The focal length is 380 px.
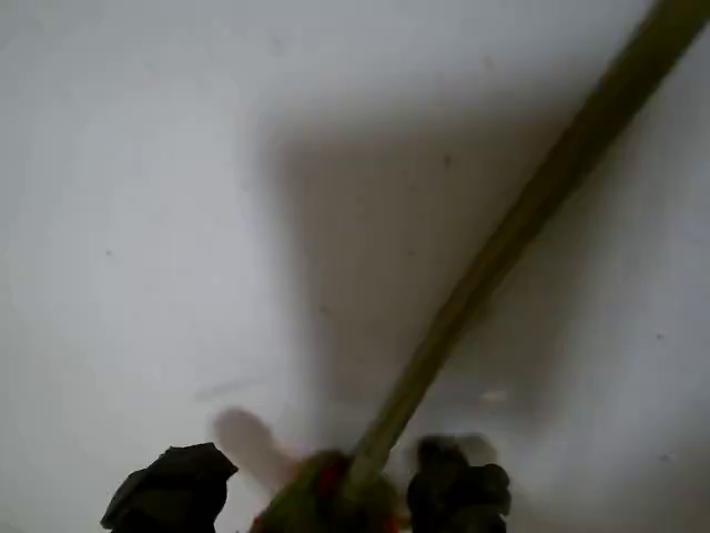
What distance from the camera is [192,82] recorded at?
3.20 inches

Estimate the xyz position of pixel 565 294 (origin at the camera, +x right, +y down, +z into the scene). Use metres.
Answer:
(0.059, 0.001, 0.094)

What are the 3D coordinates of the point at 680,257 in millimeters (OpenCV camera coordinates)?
(77, -7, 83)

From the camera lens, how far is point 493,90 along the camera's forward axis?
7.1 centimetres

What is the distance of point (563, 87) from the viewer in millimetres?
68

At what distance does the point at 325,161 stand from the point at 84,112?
59 mm

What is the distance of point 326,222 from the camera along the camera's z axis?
9.6cm

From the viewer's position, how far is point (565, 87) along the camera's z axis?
6.8 centimetres

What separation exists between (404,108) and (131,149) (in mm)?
66

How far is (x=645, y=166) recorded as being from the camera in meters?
0.073

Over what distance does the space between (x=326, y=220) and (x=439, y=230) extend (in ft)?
0.090

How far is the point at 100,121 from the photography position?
0.092 metres

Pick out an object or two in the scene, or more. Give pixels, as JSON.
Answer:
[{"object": "red bloom", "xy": [331, 481]}]

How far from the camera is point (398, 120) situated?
0.254 ft

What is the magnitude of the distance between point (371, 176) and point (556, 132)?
0.118ft
